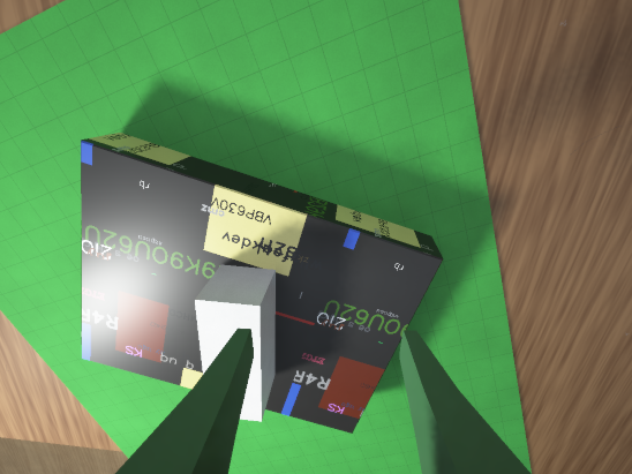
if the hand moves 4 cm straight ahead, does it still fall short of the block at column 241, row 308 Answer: no
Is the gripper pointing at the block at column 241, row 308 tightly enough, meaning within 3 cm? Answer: no
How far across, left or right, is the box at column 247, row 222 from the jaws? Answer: left: 4.3 cm
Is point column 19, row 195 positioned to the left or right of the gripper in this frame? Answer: left
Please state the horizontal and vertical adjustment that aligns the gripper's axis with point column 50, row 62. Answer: left: 15.3 cm, up: 10.4 cm
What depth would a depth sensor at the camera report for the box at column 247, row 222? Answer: approx. 19.7 cm
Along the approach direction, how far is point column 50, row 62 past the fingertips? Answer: approx. 11.0 cm
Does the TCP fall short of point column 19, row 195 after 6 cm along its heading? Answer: yes
